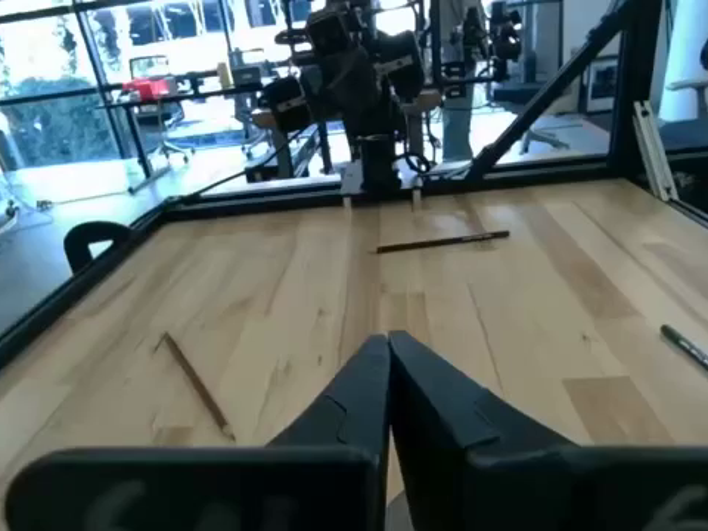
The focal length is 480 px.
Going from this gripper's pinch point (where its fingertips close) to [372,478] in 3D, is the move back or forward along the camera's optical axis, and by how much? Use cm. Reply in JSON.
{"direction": "back", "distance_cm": 7.2}

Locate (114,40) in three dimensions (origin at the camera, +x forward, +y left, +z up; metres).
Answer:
(3.349, 1.711, 1.606)

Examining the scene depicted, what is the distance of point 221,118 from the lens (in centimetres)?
371.9

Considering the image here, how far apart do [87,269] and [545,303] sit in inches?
21.29

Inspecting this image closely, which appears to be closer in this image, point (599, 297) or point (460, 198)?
point (599, 297)

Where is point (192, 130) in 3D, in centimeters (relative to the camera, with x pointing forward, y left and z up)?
(374.3, 127.9, 106.7)

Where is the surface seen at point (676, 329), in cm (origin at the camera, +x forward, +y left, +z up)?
(39.1, -26.1, -5.2)

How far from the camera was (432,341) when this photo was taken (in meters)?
0.413

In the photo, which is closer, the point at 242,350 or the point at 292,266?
the point at 242,350

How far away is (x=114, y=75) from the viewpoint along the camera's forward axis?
3.458 metres

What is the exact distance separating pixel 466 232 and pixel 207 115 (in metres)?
3.526

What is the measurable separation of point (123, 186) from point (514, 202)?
12.506ft

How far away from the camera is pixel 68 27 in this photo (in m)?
3.384

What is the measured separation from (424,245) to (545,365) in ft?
0.832

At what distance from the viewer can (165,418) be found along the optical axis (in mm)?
358

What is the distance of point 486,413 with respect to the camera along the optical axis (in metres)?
0.068

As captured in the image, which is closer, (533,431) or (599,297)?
(533,431)

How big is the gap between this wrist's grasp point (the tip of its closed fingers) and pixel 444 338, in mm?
317

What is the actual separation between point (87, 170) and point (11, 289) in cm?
177.1

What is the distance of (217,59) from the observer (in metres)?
3.398

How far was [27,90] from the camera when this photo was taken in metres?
3.562

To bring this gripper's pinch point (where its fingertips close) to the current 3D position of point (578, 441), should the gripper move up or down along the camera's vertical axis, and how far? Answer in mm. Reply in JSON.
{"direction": "down", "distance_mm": 90}

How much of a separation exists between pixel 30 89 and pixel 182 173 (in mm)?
1296

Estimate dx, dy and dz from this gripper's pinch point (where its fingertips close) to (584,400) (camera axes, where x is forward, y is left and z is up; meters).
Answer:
(0.222, -0.152, -0.073)

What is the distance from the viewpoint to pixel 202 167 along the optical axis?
12.398 feet

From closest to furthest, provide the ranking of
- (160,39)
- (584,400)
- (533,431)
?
(533,431) → (584,400) → (160,39)

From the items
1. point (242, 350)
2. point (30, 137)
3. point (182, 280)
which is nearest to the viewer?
point (242, 350)
